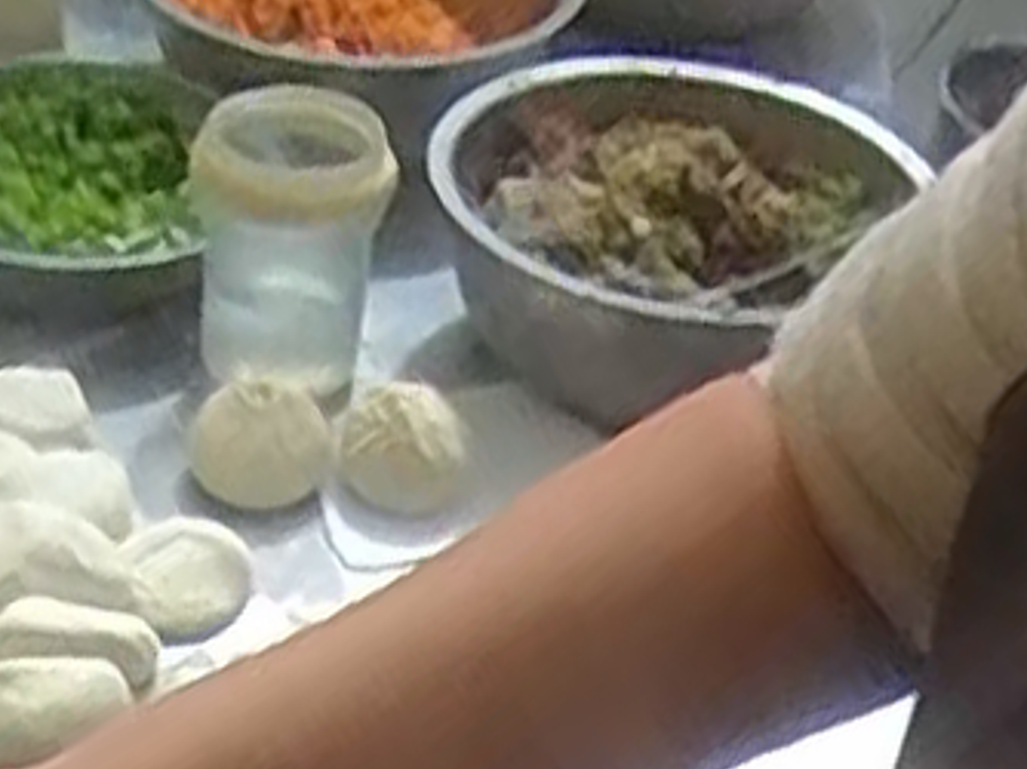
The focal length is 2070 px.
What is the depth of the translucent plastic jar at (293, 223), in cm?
92.5
